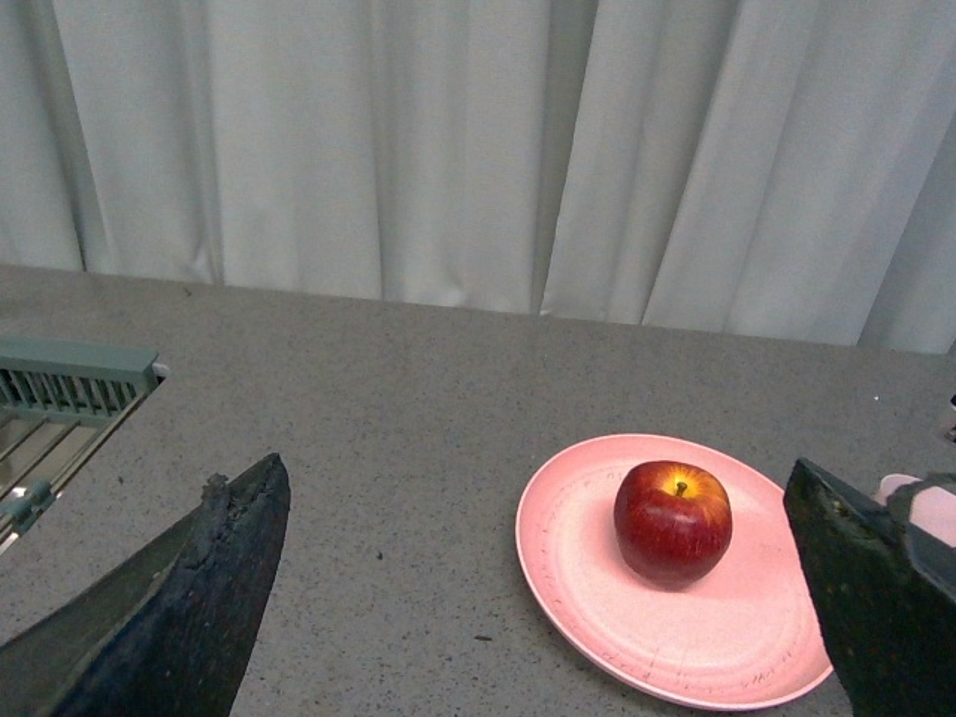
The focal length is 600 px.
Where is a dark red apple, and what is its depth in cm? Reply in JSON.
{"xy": [674, 522], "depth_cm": 37.8}
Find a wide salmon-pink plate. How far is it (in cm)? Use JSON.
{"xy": [566, 560], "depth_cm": 42.5}
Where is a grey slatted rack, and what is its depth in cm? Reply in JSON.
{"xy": [59, 395], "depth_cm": 61.6}
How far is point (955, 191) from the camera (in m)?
0.635
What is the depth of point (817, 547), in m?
0.090
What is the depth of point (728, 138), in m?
0.604
